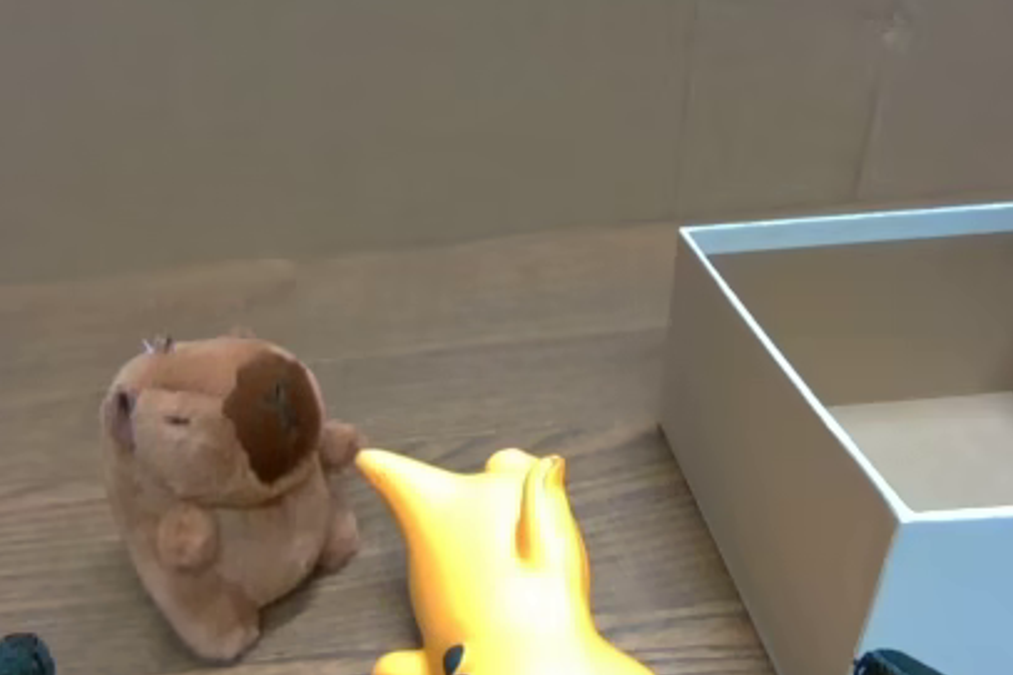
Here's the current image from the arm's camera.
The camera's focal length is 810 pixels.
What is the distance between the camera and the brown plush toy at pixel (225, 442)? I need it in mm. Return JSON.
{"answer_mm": 257}

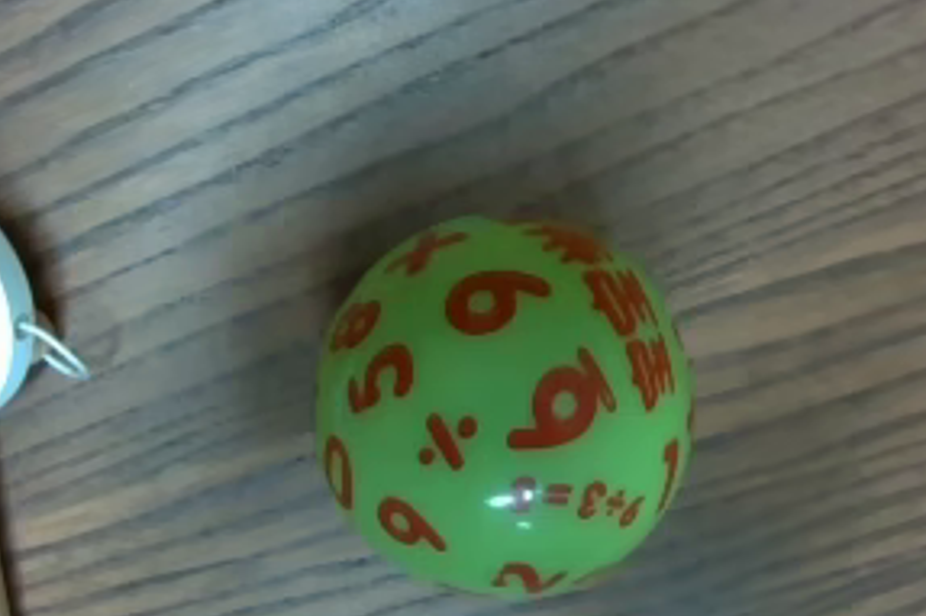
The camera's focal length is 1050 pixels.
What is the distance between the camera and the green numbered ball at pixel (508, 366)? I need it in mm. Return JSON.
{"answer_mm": 153}

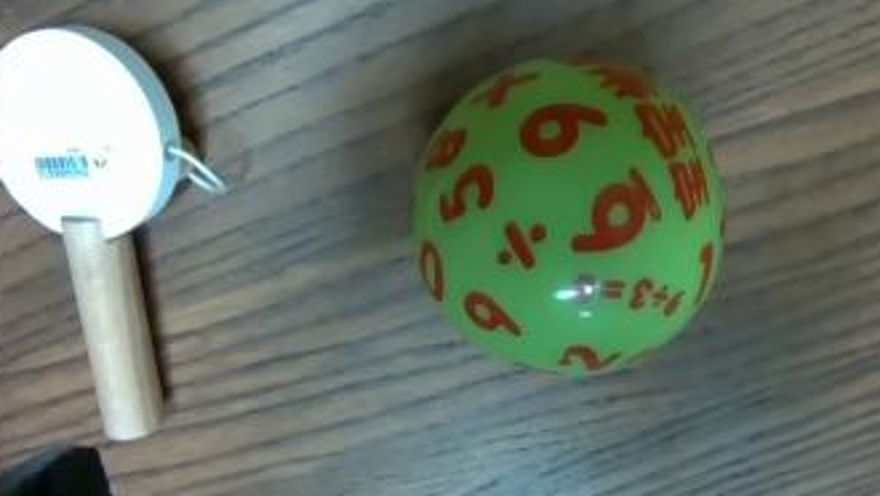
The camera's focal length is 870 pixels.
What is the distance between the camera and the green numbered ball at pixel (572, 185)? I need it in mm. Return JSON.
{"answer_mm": 153}

